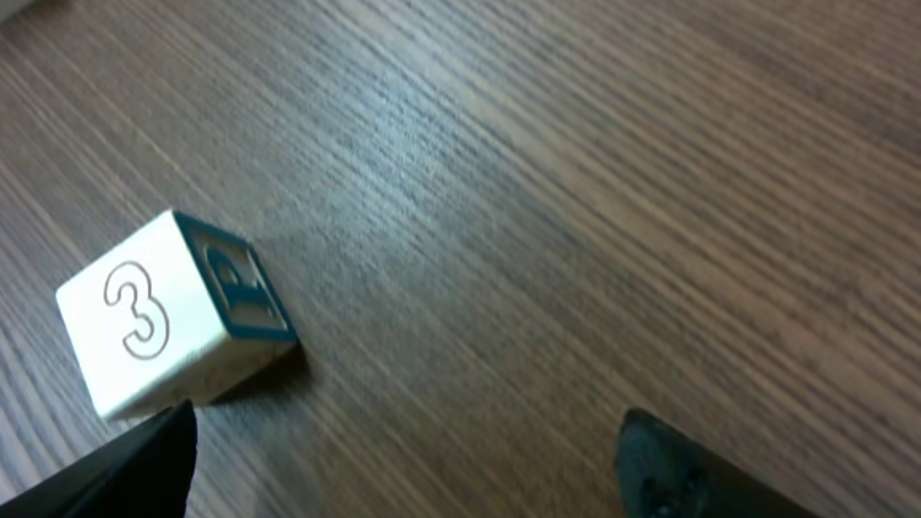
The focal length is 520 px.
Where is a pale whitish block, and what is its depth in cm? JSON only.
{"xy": [172, 308], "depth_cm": 9.5}
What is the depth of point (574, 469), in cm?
10.1
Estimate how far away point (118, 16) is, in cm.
15.6
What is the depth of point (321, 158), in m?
0.128
